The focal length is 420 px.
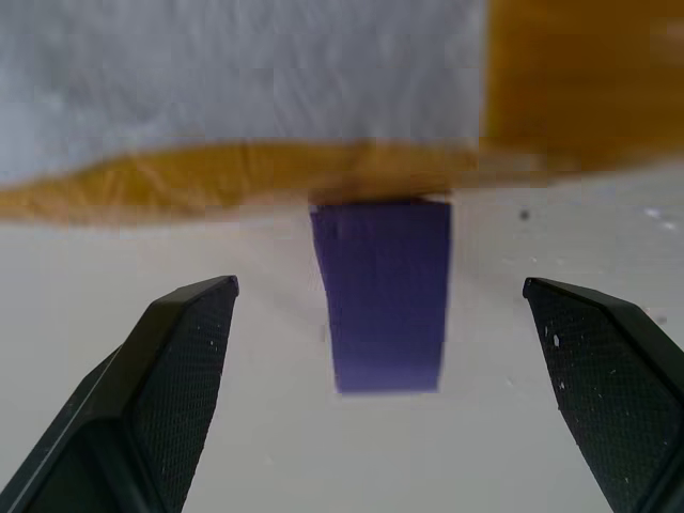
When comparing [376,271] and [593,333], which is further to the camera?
[376,271]

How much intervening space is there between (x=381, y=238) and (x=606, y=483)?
0.065 m

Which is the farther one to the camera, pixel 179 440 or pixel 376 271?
pixel 376 271

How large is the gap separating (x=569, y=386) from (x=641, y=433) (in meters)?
0.020

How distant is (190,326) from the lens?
7.6 cm

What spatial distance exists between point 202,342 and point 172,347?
13mm

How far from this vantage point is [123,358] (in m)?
0.065

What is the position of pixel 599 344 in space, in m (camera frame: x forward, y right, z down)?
(0.076, 0.047, 0.016)

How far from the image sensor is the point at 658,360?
6.5 cm

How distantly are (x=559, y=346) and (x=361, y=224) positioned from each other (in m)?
0.051

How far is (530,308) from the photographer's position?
103 millimetres

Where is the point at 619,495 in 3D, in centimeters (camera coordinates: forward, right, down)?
(7.0, 4.7, 4.0)

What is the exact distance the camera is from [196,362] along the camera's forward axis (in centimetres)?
7.8

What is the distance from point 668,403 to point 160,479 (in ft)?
0.251

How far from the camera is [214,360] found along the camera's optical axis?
88mm

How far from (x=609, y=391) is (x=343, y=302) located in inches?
2.40

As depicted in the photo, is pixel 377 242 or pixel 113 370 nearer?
pixel 113 370

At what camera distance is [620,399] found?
0.070 metres

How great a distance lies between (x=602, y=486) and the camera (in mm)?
75

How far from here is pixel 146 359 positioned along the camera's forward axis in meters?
0.064

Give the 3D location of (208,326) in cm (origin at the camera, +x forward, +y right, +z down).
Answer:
(8.6, -2.7, 1.4)
